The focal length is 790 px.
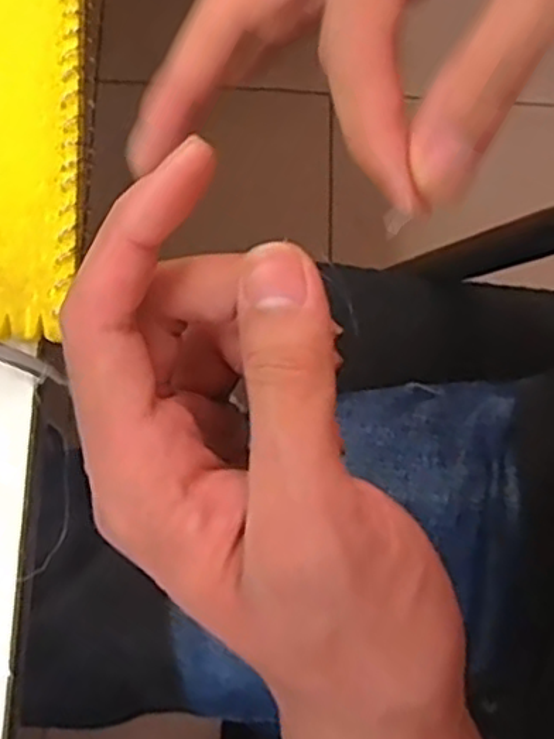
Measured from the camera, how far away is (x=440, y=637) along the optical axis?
0.18 m

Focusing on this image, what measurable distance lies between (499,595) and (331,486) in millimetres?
234

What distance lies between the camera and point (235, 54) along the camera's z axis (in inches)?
7.84

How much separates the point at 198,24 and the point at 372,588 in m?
0.14

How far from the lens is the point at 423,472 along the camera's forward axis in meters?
0.39

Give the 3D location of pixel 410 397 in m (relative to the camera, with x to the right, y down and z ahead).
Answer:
(0.065, 0.010, 0.418)

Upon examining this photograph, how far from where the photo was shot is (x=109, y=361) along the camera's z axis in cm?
16.9

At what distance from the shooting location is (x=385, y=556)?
16.8 cm

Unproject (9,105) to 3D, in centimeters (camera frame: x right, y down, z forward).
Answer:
(-9.7, -9.6, 26.8)

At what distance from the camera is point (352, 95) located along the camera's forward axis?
183mm

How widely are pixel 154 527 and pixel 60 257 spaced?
0.13 m

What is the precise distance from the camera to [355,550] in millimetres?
163

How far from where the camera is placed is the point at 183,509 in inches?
6.77

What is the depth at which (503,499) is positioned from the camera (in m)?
0.38

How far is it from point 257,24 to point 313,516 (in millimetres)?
123

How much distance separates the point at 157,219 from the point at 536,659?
0.898 ft

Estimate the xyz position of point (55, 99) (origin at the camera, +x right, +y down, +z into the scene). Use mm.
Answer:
(-81, -99, 272)
